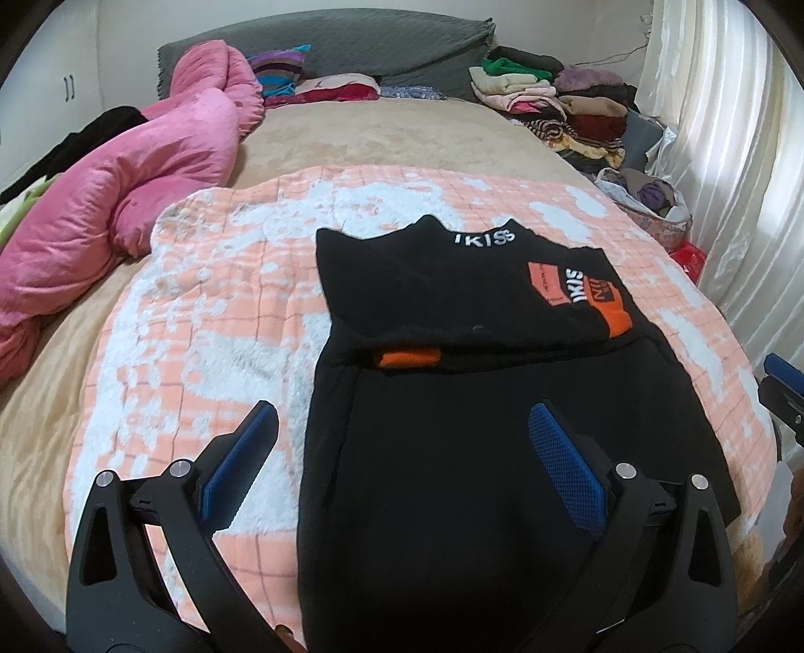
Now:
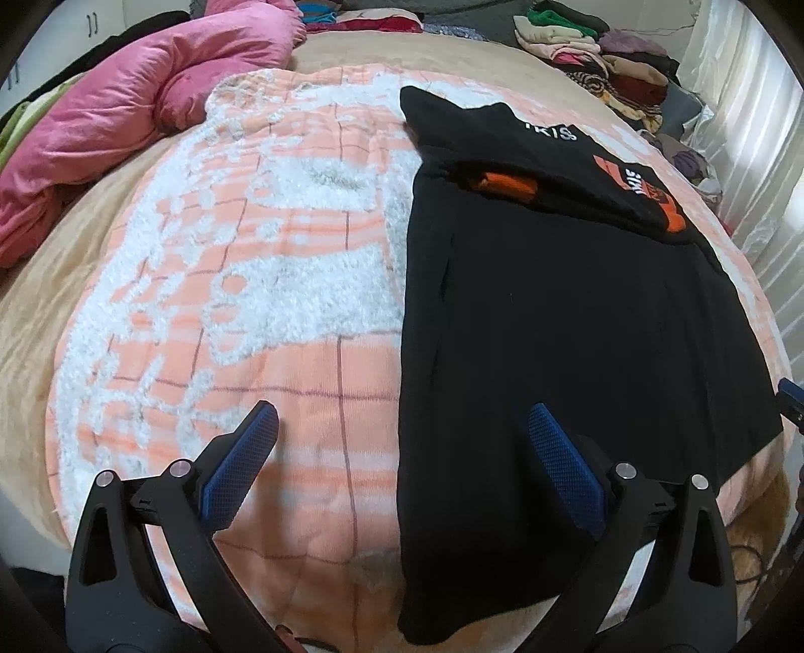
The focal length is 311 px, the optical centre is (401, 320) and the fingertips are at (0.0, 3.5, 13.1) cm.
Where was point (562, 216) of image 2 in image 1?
[471, 376]
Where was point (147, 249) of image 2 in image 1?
[116, 422]
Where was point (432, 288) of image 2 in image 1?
[318, 499]
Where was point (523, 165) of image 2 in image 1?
[424, 334]
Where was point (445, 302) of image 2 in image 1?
[329, 511]
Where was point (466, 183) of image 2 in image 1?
[369, 360]
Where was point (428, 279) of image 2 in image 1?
[313, 495]
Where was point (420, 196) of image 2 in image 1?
[317, 394]
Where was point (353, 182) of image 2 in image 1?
[264, 371]
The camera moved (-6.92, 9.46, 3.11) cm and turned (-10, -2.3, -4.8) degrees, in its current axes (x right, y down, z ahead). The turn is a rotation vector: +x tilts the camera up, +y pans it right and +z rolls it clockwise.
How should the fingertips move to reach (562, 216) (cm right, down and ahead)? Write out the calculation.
In image 1: (471, 376)
Lens distortion: too large to triangulate
Depth by eye ≈ 22.6 cm
Right of the camera ≈ 13.6 cm
Down from the camera ≈ -8.8 cm
Offset = (right, down, depth) - fingertips = (13.6, -8.8, 22.6) - (0.0, 3.5, 13.1) = (13.6, -12.3, 9.5) cm
If I closed now, would that point be between the fingertips? no
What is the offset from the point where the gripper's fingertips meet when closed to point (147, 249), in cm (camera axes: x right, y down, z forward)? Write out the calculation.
In image 1: (116, 422)
Lens distortion: too large to triangulate
Depth by eye ≈ 17.7 cm
Right of the camera ≈ -19.8 cm
Down from the camera ≈ -5.5 cm
Offset = (right, down, depth) - fingertips = (-19.8, -5.5, 17.7) - (0.0, 3.5, 13.1) = (-19.8, -9.0, 4.6) cm
If I closed now, would that point be between the fingertips? no
